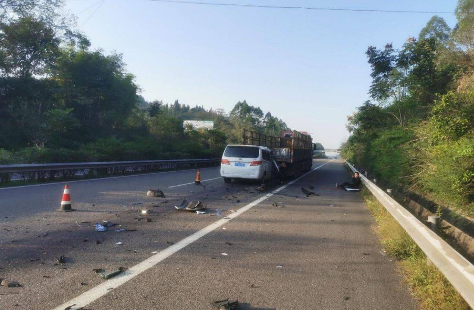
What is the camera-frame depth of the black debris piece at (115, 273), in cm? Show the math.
Edges: (101, 277), (126, 268)
Physical span across the view ≈ 32.9 cm
Span in the image = sqrt((126 - 101)^2 + (277 - 268)^2) = 27 px
Focal length ≈ 370 px
Depth = focal length * physical span / span in the image = 370 * 32.9 / 27 = 450.9 cm
